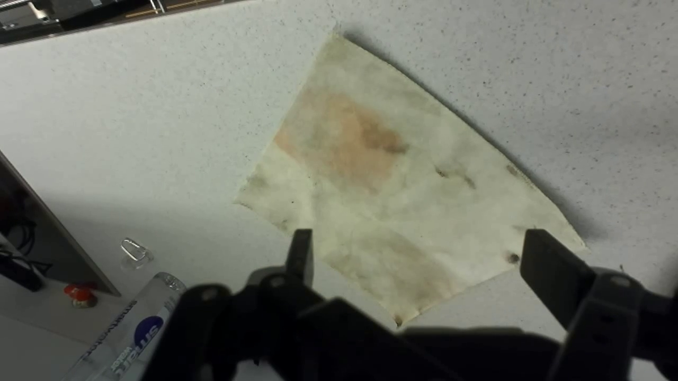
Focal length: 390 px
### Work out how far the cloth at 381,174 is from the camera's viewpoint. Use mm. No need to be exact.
The distance between the lens and the cloth at 381,174 is 404 mm.

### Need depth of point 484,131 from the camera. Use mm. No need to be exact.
From where the picture was taken, point 484,131 is about 336 mm away.

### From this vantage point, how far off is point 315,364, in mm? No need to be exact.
In this image, the depth of point 315,364 is roughly 98 mm.

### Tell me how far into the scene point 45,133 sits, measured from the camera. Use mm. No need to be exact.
From the look of it, point 45,133 is 600 mm from the camera.

